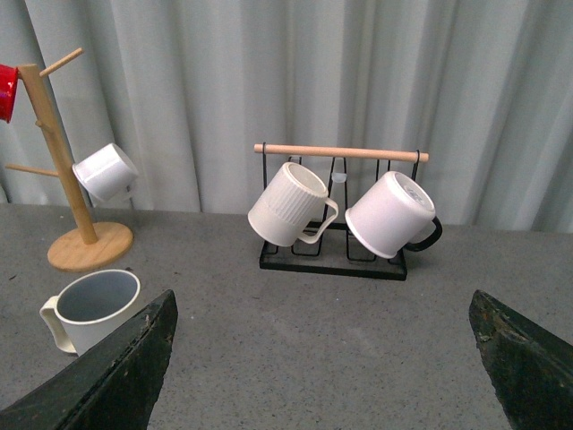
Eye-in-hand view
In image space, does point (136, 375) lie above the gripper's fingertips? No.
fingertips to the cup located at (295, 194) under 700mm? Yes.
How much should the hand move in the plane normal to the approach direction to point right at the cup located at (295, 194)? Right: 2mm, down: 137mm.
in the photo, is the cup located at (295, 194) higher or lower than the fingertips Higher.
